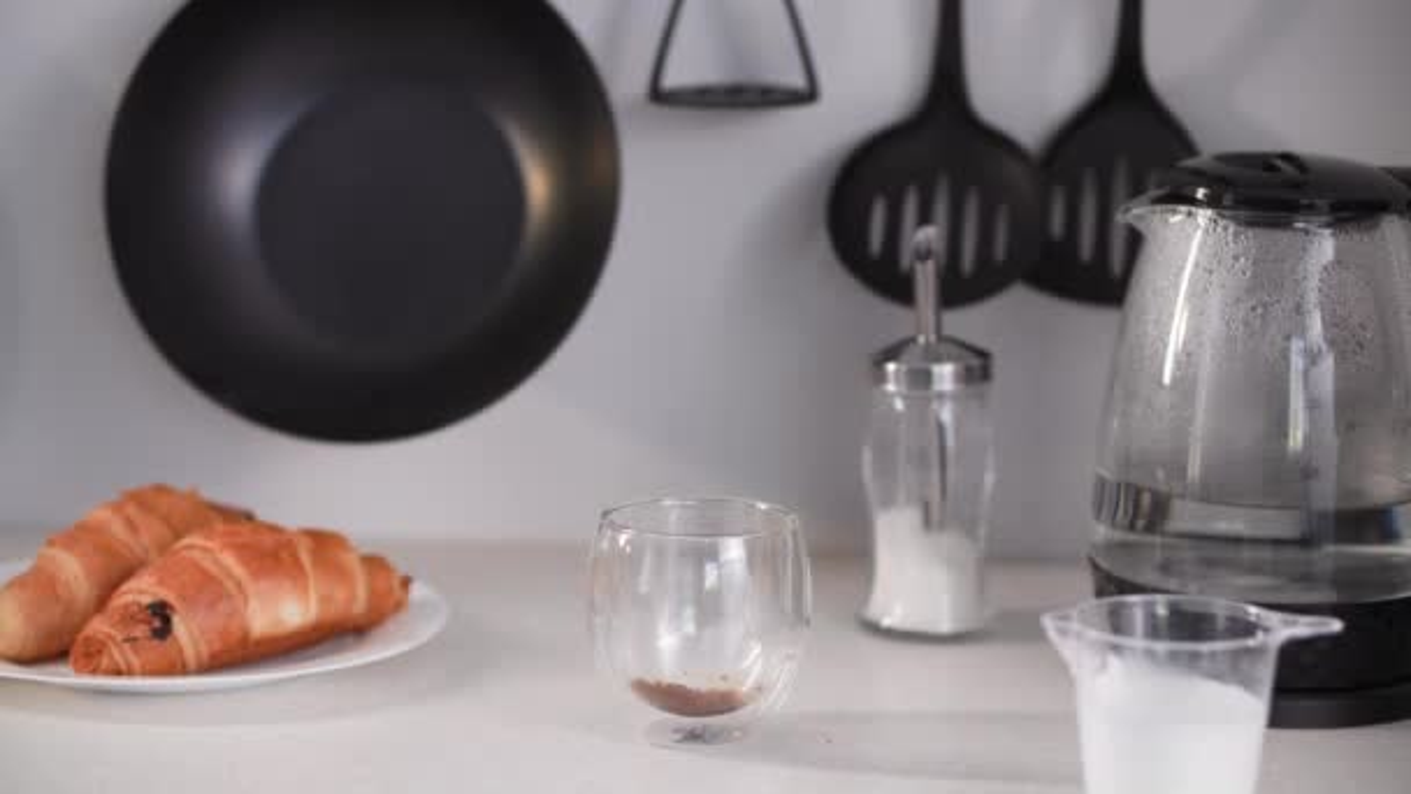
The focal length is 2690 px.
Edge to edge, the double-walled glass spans eight centimetres.
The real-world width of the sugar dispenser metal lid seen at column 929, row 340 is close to five centimetres.
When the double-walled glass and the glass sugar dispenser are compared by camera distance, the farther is the glass sugar dispenser.
